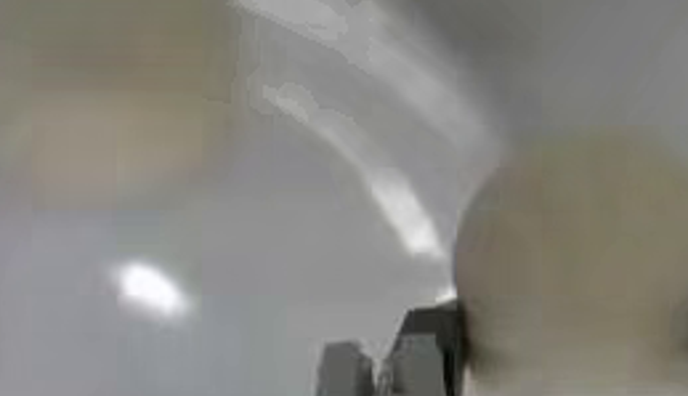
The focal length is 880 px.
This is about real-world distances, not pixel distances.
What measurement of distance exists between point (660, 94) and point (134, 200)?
21.2 centimetres

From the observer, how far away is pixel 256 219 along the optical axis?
0.339 meters

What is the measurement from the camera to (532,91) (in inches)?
13.86

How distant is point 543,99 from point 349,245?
98mm

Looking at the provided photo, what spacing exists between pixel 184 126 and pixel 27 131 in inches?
1.96

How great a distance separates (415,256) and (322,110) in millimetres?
66

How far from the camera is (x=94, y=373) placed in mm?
340

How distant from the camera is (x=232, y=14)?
32.3cm

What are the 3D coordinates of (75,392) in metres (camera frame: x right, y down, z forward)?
(-0.089, 0.066, 0.340)

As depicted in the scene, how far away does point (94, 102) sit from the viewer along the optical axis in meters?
0.328

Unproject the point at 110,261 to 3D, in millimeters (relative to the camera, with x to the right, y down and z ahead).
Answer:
(-79, 21, 336)

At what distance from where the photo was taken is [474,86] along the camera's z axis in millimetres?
325

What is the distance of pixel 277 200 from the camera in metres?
0.338

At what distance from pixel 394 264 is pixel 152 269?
8.6 cm

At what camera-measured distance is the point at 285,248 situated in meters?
0.341

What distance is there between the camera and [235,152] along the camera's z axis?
13.21 inches

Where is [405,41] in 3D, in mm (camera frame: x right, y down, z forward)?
(23, -58, 323)
